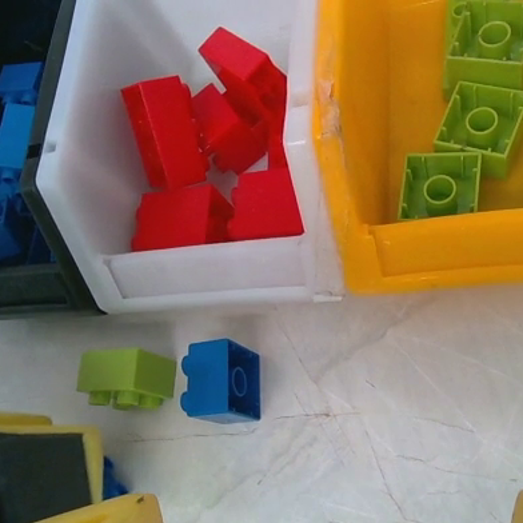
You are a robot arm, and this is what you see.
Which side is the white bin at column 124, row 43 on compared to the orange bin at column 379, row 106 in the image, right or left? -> Left.
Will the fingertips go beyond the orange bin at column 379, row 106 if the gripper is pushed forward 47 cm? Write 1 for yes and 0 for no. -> 1
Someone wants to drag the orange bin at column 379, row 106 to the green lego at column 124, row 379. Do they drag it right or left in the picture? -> Left.
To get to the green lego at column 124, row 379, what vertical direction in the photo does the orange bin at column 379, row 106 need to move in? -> Down.
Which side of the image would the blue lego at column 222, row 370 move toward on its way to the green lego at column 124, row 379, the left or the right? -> Left.
